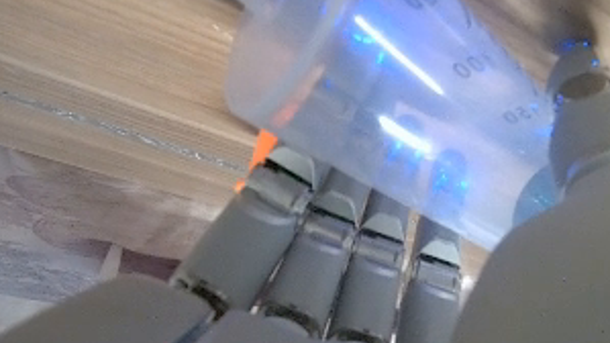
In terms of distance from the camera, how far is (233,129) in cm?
29.4

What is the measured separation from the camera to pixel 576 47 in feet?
0.384

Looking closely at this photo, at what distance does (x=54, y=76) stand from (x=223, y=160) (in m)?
0.121

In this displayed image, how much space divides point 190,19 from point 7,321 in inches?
21.50

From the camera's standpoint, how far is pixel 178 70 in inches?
9.12

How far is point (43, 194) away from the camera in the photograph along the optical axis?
606mm

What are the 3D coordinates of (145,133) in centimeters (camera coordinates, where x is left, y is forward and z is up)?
(10.9, 36.4, 2.2)

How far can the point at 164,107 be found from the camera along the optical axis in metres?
0.293

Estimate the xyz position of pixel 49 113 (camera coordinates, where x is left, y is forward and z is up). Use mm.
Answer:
(181, 388, 36)

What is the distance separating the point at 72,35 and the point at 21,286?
46.6 centimetres

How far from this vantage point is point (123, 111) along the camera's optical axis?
32.6 cm

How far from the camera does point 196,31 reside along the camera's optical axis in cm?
18.9

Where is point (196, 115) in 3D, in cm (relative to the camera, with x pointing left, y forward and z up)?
(6.0, 29.1, 2.8)

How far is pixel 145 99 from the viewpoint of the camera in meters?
0.288

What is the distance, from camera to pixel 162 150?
0.402m
